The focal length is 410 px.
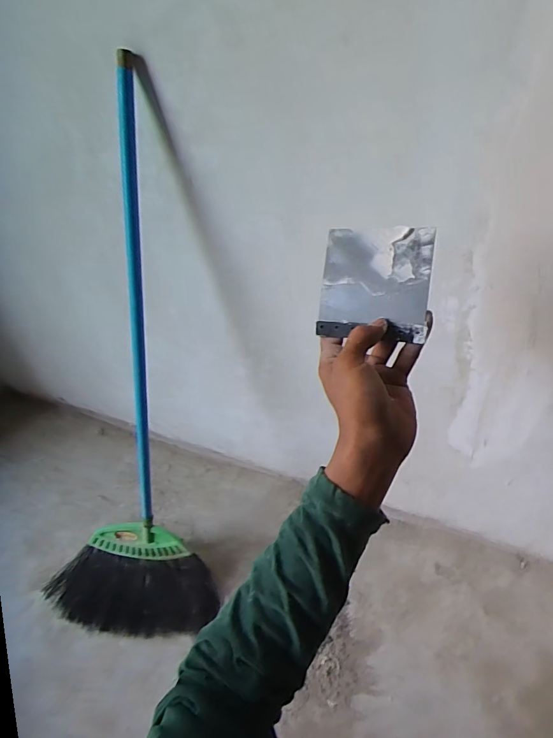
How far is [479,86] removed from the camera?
15.18 inches

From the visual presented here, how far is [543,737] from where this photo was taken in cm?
58.6

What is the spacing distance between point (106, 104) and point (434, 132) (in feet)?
1.852

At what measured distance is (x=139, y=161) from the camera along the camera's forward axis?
0.551 m

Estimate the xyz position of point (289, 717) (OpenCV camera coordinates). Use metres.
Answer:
(0.021, 0.548, 0.641)

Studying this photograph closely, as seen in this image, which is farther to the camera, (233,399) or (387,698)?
(233,399)

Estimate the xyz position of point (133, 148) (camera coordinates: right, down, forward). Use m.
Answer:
(-0.191, -0.294, 0.543)

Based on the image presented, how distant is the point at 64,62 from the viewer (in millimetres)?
634

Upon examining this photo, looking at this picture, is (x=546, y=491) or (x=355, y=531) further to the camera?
(x=546, y=491)

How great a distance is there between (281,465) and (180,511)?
0.249 meters

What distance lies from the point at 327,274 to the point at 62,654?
0.792 metres

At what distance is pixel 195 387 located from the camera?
3.155ft

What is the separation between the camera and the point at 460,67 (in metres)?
0.383

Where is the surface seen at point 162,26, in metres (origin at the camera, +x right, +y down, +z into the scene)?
(-0.130, -0.390, 0.464)

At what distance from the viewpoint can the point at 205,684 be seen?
315 millimetres

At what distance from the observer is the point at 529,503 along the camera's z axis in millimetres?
696

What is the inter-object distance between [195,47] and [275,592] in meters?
0.568

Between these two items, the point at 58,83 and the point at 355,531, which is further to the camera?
the point at 58,83

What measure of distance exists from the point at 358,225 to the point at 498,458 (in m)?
0.431

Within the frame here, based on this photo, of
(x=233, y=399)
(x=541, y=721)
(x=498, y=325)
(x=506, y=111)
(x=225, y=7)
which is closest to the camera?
(x=506, y=111)

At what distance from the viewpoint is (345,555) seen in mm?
328

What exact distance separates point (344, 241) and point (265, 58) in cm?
23.5

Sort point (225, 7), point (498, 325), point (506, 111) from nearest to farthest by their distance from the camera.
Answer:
1. point (506, 111)
2. point (225, 7)
3. point (498, 325)
